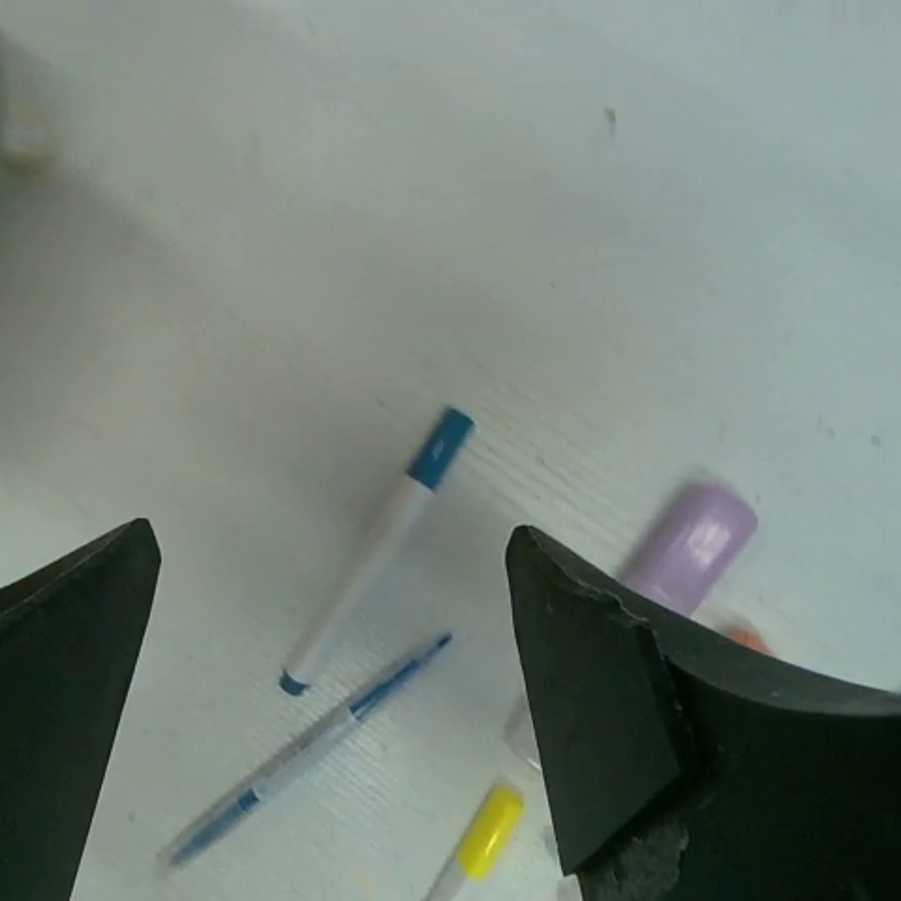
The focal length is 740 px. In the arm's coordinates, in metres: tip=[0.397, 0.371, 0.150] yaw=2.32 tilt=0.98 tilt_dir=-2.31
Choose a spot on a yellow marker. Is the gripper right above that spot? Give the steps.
Yellow marker: pixel (477, 830)
Going straight down, the gripper lands at: (390, 536)
Error right in the picture ~ 0.032 m
Error up in the picture ~ -0.108 m
Picture right, in the arm's axes = (cos(yaw), sin(yaw)) = (cos(2.32), sin(2.32)) = (-0.681, 0.732)
Picture up, in the arm's axes = (-sin(yaw), cos(yaw)) = (-0.732, -0.681)
Move = error right * picture right + error up * picture up = 0.032 * (-0.681, 0.732) + (-0.108) * (-0.732, -0.681) = (0.057, 0.097) m
New position = tip + move = (0.397, 0.371) + (0.057, 0.097) = (0.454, 0.468) m
Distance to move = sqrt(0.057**2 + 0.097**2) = 0.113 m
Lined up (within 0.02 m)? 0.113 >= 0.02, so no
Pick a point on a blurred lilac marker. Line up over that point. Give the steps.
Blurred lilac marker: pixel (684, 537)
Going straight down, the gripper lands at: (390, 536)
Error right in the picture ~ 0.103 m
Error up in the picture ~ 0.000 m
Picture right, in the arm's axes = (cos(yaw), sin(yaw)) = (cos(2.32), sin(2.32)) = (-0.681, 0.732)
Picture up, in the arm's axes = (-sin(yaw), cos(yaw)) = (-0.732, -0.681)
Move = error right * picture right + error up * picture up = 0.103 * (-0.681, 0.732) + 0.000 * (-0.732, -0.681) = (-0.070, 0.075) m
New position = tip + move = (0.397, 0.371) + (-0.070, 0.075) = (0.327, 0.446) m
Distance to move = sqrt((-0.070)**2 + 0.075**2) = 0.103 m
Lined up to begin with (within 0.02 m)? 0.103 >= 0.02, so no
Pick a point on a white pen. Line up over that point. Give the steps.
White pen: pixel (381, 552)
Going straight down, the gripper lands at: (390, 536)
Error right in the picture ~ -0.003 m
Error up in the picture ~ -0.006 m
Picture right, in the arm's axes = (cos(yaw), sin(yaw)) = (cos(2.32), sin(2.32)) = (-0.681, 0.732)
Picture up, in the arm's axes = (-sin(yaw), cos(yaw)) = (-0.732, -0.681)
Move = error right * picture right + error up * picture up = -0.003 * (-0.681, 0.732) + (-0.006) * (-0.732, -0.681) = (0.006, 0.002) m
New position = tip + move = (0.397, 0.371) + (0.006, 0.002) = (0.403, 0.373) m
Distance to move = sqrt(0.006**2 + 0.002**2) = 0.006 m
Lined up to begin with (within 0.02 m)? 0.006 < 0.02, so yes
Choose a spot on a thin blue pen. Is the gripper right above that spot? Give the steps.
Thin blue pen: pixel (303, 749)
Going straight down, the gripper lands at: (390, 536)
Error right in the picture ~ -0.033 m
Error up in the picture ~ -0.081 m
Picture right, in the arm's axes = (cos(yaw), sin(yaw)) = (cos(2.32), sin(2.32)) = (-0.681, 0.732)
Picture up, in the arm's axes = (-sin(yaw), cos(yaw)) = (-0.732, -0.681)
Move = error right * picture right + error up * picture up = -0.033 * (-0.681, 0.732) + (-0.081) * (-0.732, -0.681) = (0.082, 0.031) m
New position = tip + move = (0.397, 0.371) + (0.082, 0.031) = (0.479, 0.402) m
Distance to move = sqrt(0.082**2 + 0.031**2) = 0.088 m
Lined up (within 0.02 m)? 0.088 >= 0.02, so no
